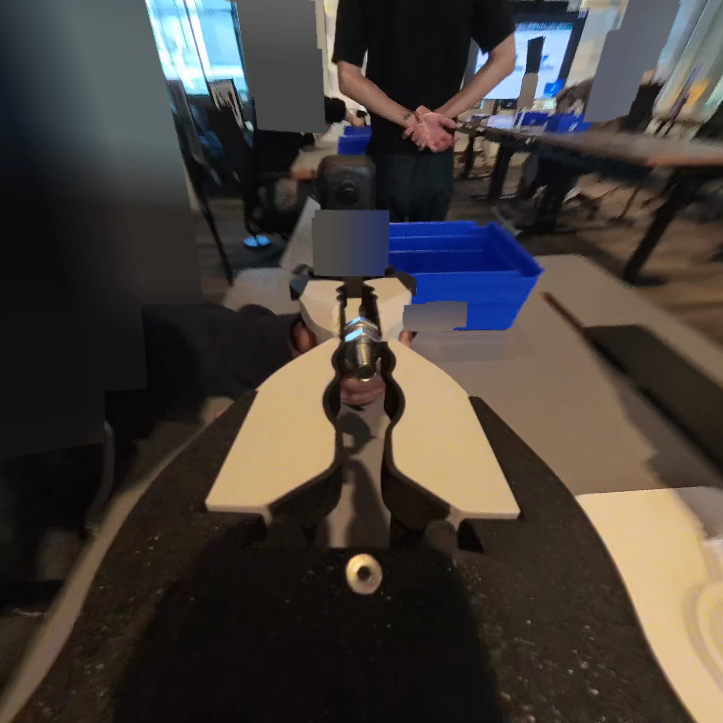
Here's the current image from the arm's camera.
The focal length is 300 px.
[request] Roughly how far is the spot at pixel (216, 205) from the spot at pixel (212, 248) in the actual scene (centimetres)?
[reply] Just about 160.0 cm.
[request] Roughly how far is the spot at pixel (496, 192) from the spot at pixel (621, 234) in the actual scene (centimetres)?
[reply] Just about 141.2 cm.
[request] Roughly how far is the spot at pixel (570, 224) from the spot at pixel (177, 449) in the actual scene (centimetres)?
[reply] Just about 389.2 cm.
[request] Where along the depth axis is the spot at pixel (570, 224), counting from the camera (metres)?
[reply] Somewhere near 3.078 m.
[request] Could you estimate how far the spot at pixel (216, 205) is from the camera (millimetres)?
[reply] The spot at pixel (216, 205) sits about 3892 mm away.
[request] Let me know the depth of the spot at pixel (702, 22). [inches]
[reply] About 168.0 in from the camera.
